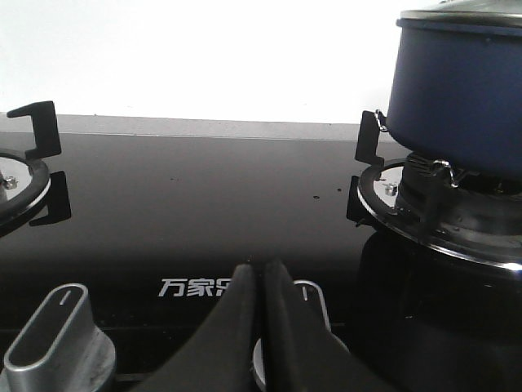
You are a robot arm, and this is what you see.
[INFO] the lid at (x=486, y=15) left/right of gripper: right
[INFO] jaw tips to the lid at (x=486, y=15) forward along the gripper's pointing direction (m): 0.14
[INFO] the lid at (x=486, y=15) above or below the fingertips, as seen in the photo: above
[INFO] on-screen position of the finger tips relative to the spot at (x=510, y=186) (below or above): below
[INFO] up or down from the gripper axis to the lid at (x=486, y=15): up
